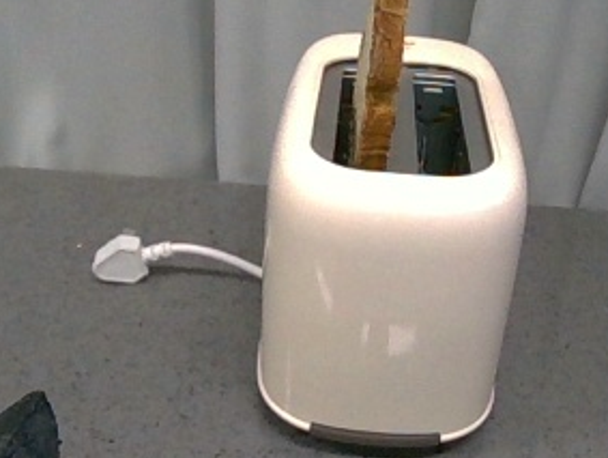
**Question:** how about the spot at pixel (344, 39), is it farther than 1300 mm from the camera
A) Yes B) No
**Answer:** B) No

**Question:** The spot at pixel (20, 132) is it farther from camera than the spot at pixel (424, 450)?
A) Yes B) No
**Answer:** A) Yes

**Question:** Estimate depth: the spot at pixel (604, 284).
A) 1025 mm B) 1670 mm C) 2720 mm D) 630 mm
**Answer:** D) 630 mm

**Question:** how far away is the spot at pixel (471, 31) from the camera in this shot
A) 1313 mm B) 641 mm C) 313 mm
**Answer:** B) 641 mm

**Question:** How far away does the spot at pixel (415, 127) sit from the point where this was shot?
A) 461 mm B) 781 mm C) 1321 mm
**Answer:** A) 461 mm

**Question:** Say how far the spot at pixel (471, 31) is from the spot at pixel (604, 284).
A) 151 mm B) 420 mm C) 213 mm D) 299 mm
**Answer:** C) 213 mm

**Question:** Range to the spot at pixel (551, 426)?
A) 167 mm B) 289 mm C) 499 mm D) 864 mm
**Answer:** C) 499 mm

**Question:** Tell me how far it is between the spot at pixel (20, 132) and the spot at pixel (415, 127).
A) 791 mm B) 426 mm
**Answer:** B) 426 mm

